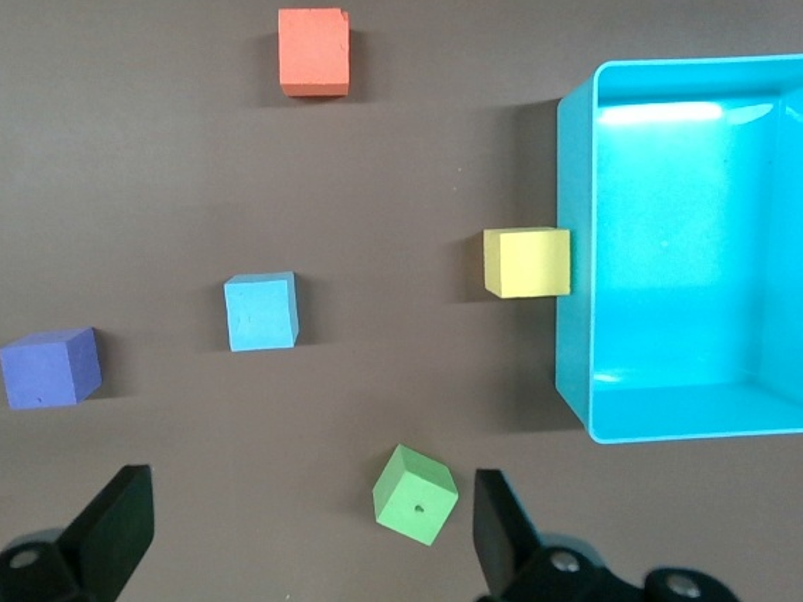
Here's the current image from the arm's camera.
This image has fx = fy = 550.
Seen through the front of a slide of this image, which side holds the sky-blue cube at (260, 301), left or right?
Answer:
Left.
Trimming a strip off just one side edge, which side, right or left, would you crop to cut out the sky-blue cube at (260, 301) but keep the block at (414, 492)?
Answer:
Left.
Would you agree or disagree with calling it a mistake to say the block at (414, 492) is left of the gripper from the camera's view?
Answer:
Agree.
